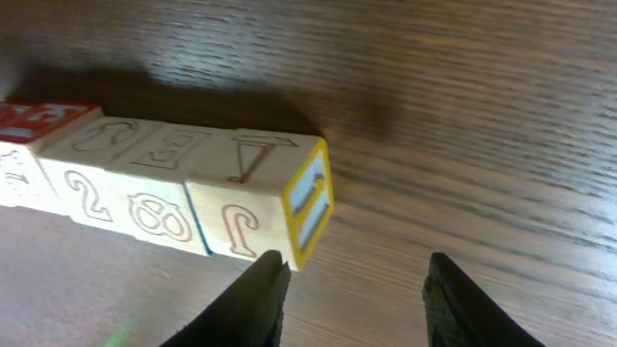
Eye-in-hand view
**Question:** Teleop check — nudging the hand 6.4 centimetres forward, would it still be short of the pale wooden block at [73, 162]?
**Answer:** Nope.

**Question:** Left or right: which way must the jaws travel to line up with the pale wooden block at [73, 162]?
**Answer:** Left.

